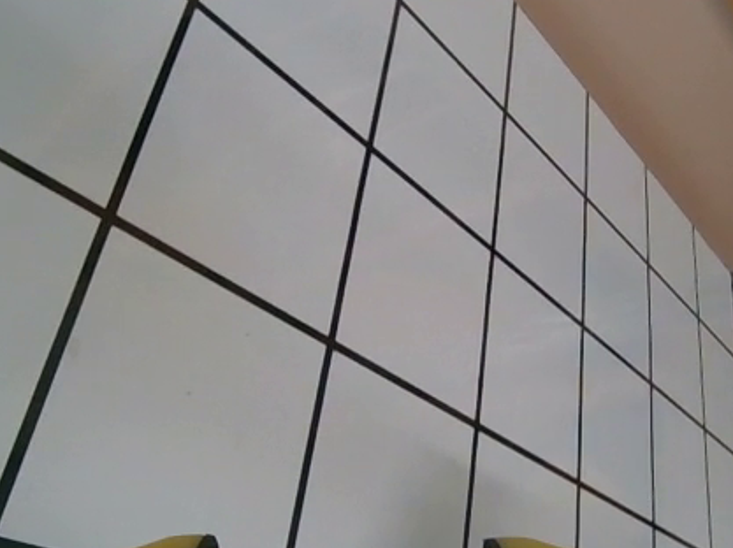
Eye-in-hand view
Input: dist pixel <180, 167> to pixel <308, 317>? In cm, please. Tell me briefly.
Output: About 7.4 centimetres.
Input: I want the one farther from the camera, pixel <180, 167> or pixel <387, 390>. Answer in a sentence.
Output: It would be pixel <387, 390>.
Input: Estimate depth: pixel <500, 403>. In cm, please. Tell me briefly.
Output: Depth: 35.1 centimetres.
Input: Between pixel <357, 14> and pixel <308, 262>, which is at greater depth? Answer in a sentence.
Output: I'd go with pixel <357, 14>.
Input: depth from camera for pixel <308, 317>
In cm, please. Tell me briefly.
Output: 27.0 centimetres or so.
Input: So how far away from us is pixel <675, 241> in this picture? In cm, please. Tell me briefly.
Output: Approximately 60.9 centimetres.
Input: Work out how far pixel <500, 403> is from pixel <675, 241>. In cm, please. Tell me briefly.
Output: Roughly 33.8 centimetres in a straight line.
